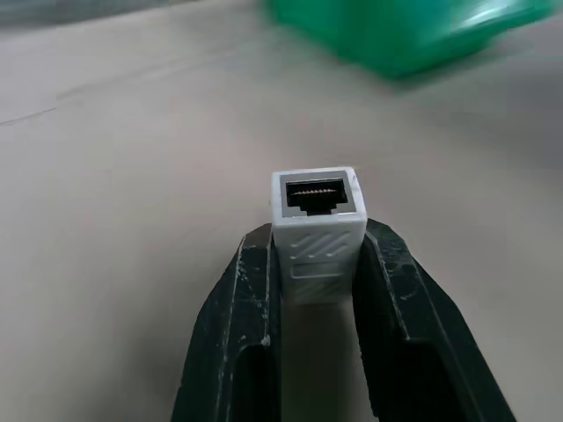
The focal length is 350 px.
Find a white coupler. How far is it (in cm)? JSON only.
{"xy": [318, 231], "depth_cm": 7.6}
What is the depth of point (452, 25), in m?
0.181
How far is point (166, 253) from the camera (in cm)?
11.1
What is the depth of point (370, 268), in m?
0.071
